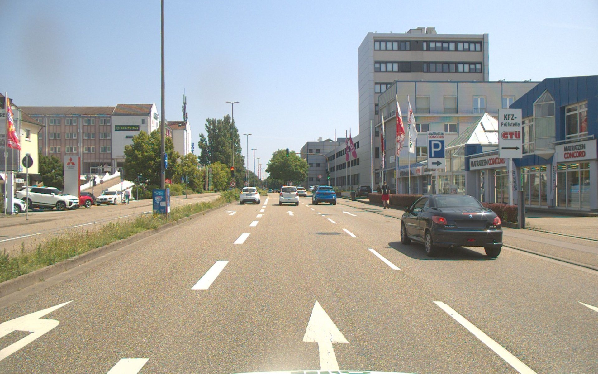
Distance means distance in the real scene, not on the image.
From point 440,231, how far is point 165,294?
631cm

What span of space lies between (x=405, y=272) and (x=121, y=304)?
5057 millimetres

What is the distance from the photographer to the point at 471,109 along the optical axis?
6404 cm

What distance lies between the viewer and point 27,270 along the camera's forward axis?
7914mm

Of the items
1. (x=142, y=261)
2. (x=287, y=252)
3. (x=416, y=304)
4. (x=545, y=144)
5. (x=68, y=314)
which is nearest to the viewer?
(x=68, y=314)

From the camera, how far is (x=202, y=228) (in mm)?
18390

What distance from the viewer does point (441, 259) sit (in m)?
10.8

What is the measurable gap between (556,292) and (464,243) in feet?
9.38

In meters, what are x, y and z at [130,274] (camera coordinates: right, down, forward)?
(-3.05, 1.51, 8.82)

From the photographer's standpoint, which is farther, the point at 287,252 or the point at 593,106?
the point at 593,106

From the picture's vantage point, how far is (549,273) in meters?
9.28

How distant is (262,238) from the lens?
49.1 ft

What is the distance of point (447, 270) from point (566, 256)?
3425 millimetres

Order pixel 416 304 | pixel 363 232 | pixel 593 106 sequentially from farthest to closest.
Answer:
1. pixel 593 106
2. pixel 363 232
3. pixel 416 304

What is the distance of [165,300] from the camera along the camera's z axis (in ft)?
22.3

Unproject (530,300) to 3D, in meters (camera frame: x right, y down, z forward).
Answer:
(3.14, 1.54, 6.96)

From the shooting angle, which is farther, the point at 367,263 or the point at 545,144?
the point at 545,144

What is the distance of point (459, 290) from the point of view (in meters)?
7.59

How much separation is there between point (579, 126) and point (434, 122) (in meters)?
37.3

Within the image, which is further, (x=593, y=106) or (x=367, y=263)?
(x=593, y=106)

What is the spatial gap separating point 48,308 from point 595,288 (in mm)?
7921

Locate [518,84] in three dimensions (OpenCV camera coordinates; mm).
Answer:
(27469, -12178, 64505)

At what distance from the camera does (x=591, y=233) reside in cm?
1520
